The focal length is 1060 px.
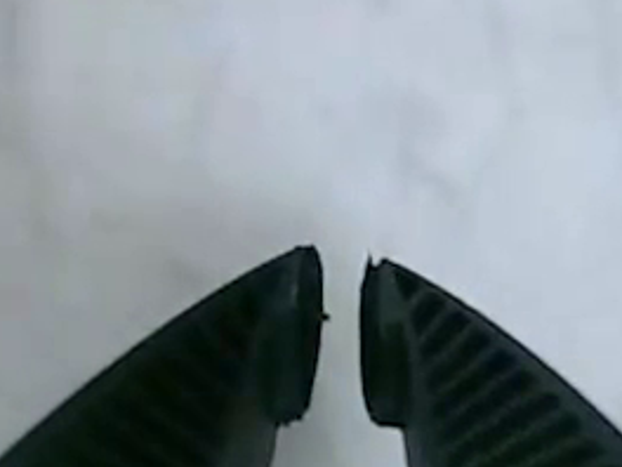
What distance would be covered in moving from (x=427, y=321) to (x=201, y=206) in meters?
0.049

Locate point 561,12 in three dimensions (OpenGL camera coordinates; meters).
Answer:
(0.039, 0.034, -0.160)

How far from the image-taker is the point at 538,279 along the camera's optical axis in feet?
0.518

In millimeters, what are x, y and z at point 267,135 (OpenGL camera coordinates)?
(-7, 15, -161)

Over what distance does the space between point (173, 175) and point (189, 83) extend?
0.014 meters

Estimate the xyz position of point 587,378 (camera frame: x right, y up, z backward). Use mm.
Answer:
(41, -22, -157)

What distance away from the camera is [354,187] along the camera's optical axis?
0.525 feet

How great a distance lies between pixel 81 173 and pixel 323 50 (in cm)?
4.1

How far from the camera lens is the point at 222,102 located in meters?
0.162

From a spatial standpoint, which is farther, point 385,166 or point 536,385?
point 385,166

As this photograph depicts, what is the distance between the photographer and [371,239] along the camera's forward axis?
15.9 cm

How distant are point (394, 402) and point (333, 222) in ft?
0.141

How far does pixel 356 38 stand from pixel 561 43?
0.104 feet

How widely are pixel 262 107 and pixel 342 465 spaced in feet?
0.177

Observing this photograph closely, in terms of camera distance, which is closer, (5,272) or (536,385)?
(536,385)

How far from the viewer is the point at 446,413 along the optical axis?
11.0cm

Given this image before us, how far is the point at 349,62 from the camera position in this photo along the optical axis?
0.529 ft

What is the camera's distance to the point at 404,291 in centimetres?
13.0

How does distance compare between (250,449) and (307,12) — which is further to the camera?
(307,12)

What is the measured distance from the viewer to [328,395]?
0.156m

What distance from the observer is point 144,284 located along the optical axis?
0.160 m
